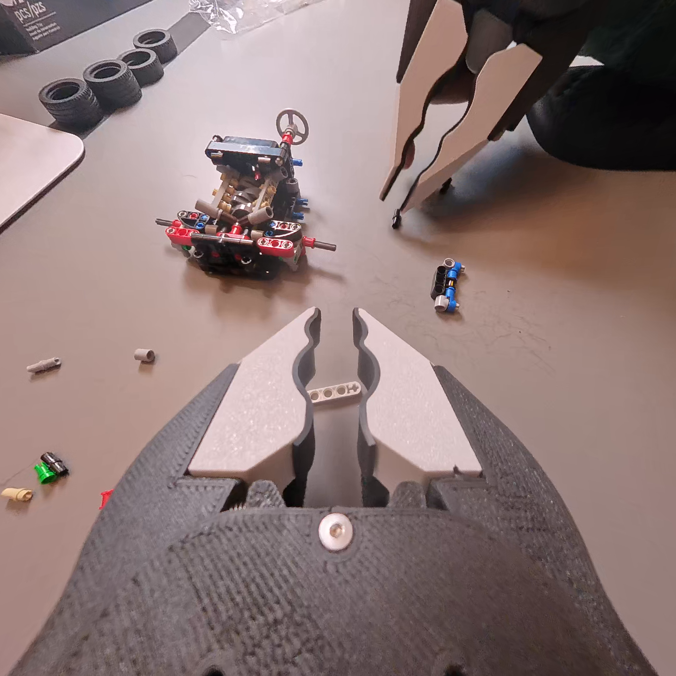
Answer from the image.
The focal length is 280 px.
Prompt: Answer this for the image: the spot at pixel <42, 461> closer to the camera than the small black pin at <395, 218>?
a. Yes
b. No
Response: a. Yes

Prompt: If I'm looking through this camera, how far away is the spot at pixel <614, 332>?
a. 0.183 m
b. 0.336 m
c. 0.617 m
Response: a. 0.183 m

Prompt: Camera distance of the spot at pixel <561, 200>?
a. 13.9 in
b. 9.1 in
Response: b. 9.1 in

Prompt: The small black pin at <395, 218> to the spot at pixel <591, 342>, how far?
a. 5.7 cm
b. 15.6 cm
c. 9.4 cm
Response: b. 15.6 cm

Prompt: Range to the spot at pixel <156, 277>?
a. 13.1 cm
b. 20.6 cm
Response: b. 20.6 cm

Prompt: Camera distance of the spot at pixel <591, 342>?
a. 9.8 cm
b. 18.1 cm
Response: b. 18.1 cm

